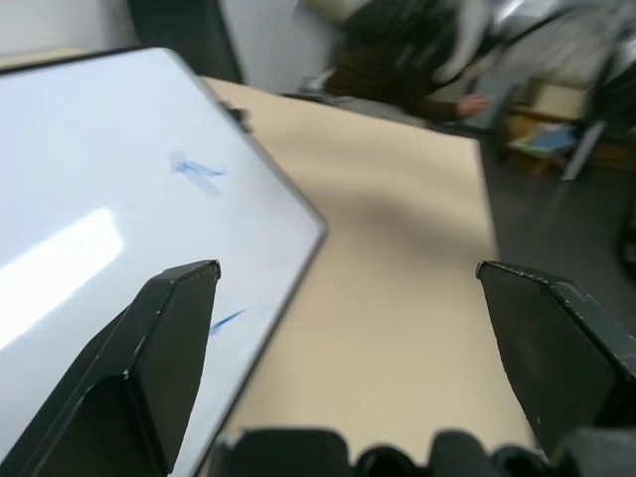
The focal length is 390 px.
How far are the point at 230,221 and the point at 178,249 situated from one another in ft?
0.155

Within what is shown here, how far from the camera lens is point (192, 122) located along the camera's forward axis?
0.268 metres

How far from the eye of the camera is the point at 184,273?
0.083m

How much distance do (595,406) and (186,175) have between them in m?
0.231

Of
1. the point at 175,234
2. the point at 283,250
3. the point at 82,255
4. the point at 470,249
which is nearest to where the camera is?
the point at 82,255

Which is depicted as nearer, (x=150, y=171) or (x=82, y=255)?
(x=82, y=255)

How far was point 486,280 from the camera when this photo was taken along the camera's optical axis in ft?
0.336

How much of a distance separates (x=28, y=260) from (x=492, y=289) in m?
0.175

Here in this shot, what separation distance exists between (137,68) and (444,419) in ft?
0.949

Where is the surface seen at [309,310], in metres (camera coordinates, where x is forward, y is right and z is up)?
(0.264, -0.006, -0.048)

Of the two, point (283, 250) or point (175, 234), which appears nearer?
point (175, 234)

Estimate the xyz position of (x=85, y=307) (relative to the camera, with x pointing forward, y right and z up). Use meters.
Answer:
(0.165, -0.101, -0.029)

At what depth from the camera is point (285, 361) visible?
9.01 inches

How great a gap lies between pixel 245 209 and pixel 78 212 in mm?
108

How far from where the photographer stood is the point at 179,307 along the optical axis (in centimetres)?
7.4

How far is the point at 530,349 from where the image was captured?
80 millimetres

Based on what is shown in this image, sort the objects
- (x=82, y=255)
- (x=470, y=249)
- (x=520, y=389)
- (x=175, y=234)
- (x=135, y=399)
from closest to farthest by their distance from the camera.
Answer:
(x=135, y=399) → (x=520, y=389) → (x=82, y=255) → (x=175, y=234) → (x=470, y=249)

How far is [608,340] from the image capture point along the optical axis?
6.3 centimetres

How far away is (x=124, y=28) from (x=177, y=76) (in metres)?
0.750

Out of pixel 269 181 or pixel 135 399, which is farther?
pixel 269 181

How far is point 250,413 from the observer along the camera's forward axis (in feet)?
0.650

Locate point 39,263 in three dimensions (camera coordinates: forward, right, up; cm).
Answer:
(16.0, -11.8, -1.0)

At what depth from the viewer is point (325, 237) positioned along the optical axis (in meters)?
0.324
